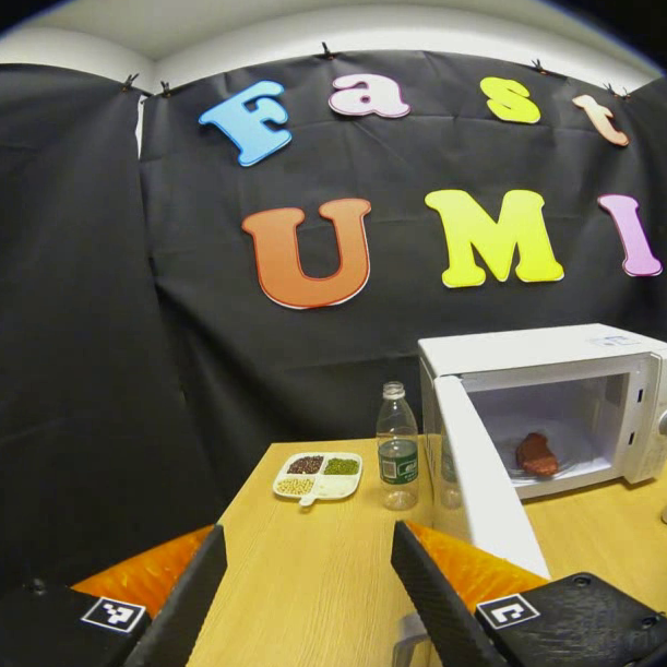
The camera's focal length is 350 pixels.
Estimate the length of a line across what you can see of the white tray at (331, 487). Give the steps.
Real span ~ 15.1 cm
Edge pixels: (274, 479), (359, 479)
Apparent span = 359 - 274 = 85 px
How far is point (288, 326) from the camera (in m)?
0.793
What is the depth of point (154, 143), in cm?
68.2
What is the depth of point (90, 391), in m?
0.602
